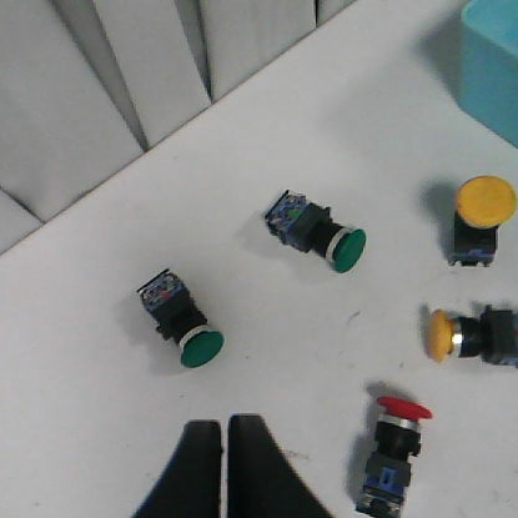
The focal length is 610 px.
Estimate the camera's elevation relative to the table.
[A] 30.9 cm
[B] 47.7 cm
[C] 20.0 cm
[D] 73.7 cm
B
